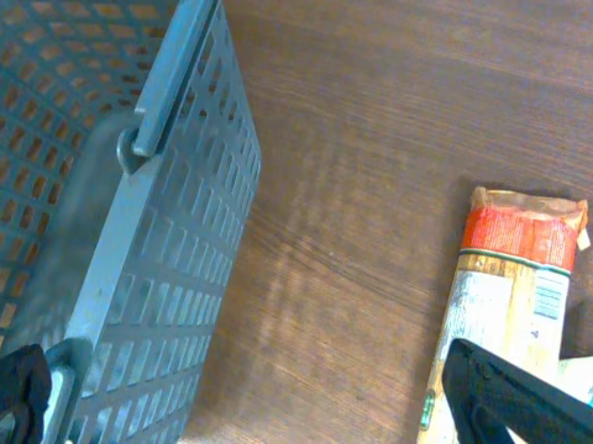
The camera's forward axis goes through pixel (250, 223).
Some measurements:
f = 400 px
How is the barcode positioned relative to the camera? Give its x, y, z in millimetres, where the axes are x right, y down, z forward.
249, 51, 328
